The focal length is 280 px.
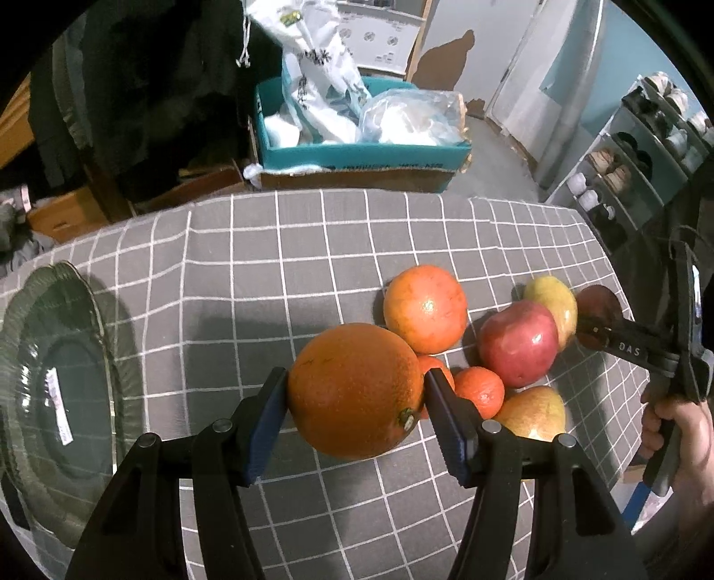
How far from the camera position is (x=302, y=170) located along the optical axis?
1.127ft

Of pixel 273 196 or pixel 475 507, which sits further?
pixel 273 196

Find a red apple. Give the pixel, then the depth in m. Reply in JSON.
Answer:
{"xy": [518, 341], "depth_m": 0.176}

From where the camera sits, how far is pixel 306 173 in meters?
0.35

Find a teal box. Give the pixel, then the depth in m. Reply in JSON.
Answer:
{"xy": [357, 153], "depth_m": 0.352}

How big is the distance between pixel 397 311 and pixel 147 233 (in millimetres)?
229

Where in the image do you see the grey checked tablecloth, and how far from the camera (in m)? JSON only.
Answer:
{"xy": [249, 286], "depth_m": 0.200}

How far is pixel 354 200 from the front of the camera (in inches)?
9.52

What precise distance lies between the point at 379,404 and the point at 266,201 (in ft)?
0.67

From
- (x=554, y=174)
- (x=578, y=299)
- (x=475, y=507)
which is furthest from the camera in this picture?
(x=554, y=174)

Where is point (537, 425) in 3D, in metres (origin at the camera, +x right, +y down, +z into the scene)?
(0.128, 0.087, 0.146)

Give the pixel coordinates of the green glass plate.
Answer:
(39, 393)

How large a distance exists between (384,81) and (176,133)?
459 mm

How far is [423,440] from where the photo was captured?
0.613ft

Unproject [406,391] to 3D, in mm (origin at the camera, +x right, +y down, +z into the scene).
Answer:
(19, 34, 97)

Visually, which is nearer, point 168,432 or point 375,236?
point 168,432

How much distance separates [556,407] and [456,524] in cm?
11.9

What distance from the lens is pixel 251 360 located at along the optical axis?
17.6 centimetres

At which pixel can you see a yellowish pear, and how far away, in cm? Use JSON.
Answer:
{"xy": [531, 412], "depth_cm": 15.4}

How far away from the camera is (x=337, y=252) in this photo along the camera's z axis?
0.23 meters

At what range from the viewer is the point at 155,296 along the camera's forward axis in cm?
17.7

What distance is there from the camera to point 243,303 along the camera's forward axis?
0.19m
